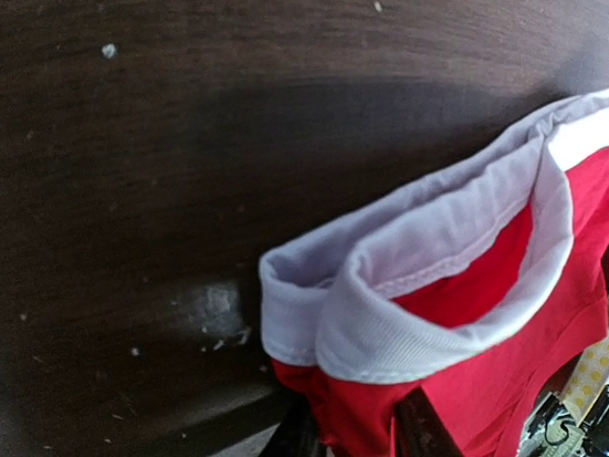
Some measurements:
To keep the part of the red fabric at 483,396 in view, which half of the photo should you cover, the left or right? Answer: left
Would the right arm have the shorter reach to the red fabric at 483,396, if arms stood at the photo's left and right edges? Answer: yes
